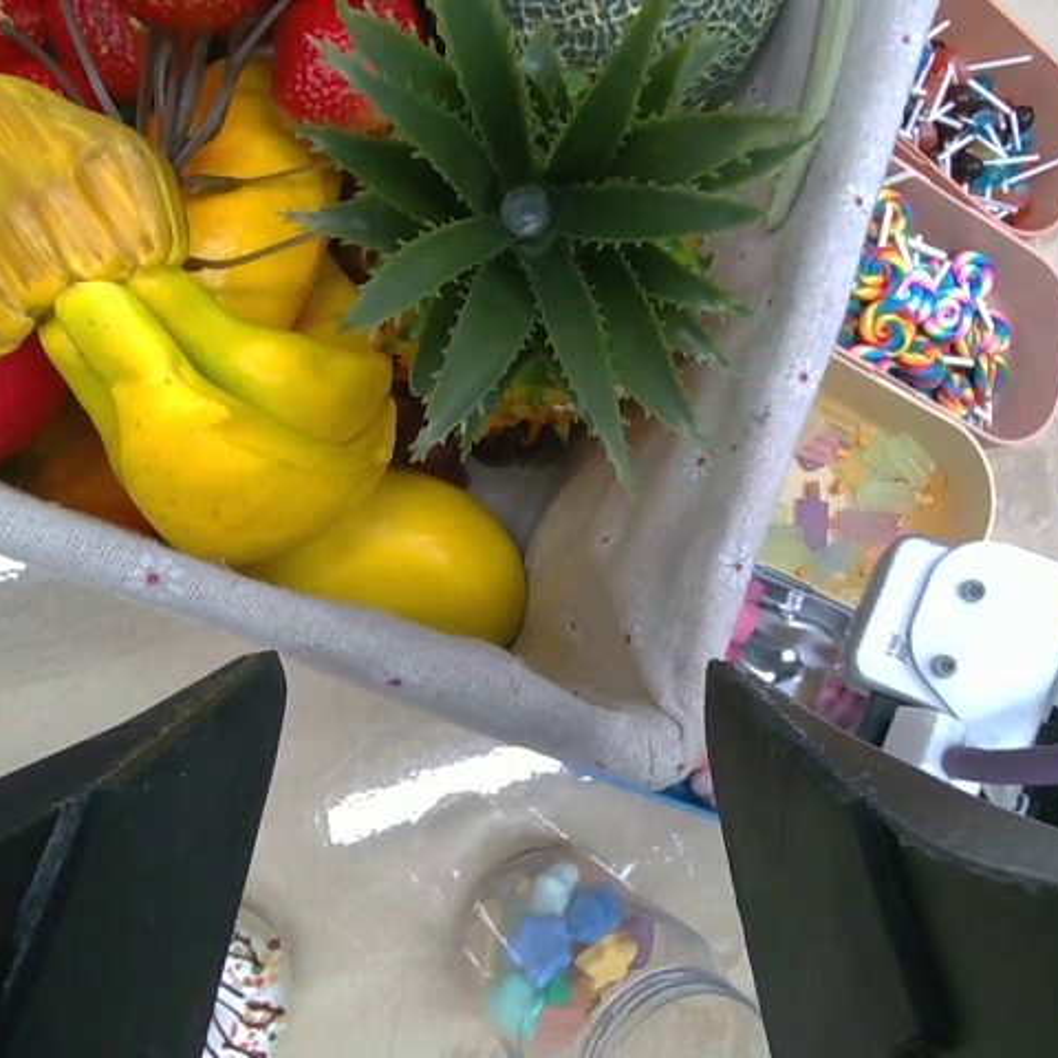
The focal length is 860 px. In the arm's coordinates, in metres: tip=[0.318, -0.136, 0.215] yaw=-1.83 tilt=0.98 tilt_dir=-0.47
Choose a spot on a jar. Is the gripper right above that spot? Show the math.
Jar: at (585, 970)
Going straight down, the gripper lands at: (464, 671)
Gap right in the image ≈ 0.061 m
Gap up in the image ≈ -0.097 m
Image right, in the arm's axes = (cos(yaw), sin(yaw)) = (cos(-1.83), sin(-1.83)) = (-0.256, -0.967)
Image up, in the arm's axes = (-sin(yaw), cos(yaw)) = (0.967, -0.256)
Move = gap right × image right + gap up × image up = 0.061 × (-0.256, -0.967) + (-0.097) × (0.967, -0.256) = (-0.109, -0.034) m
Goal = tip + move = (0.318, -0.136) + (-0.109, -0.034) = (0.209, -0.170) m
Distance to move = √((-0.109)² + (-0.034)²) = 0.114 m
Lined up (within 0.02 m)? 0.114 ≥ 0.02, so no
